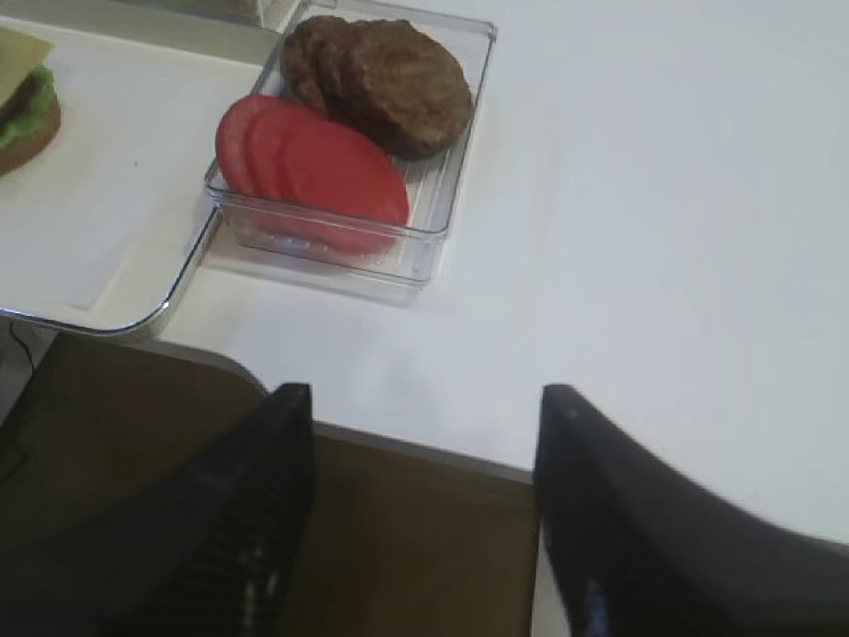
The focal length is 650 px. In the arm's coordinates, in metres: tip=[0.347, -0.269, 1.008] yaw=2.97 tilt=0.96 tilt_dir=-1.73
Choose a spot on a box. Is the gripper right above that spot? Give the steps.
Box: pixel (350, 146)
Where the gripper would land: (430, 599)
Offset right in the image ≈ -0.047 m
Offset up in the image ≈ 0.241 m
Image right, in the arm's axes = (cos(yaw), sin(yaw)) = (cos(2.97), sin(2.97)) = (-0.985, 0.171)
Image up, in the arm's axes = (-sin(yaw), cos(yaw)) = (-0.171, -0.985)
Move = offset right × image right + offset up × image up = -0.047 × (-0.985, 0.171) + 0.241 × (-0.171, -0.985) = (0.005, -0.245) m
Target = tip + move = (0.347, -0.269) + (0.005, -0.245) = (0.352, -0.514) m
Distance to move = √(0.005² + (-0.245)²) = 0.245 m
Lined up (within 0.02 m)? 0.245 ≥ 0.02, so no
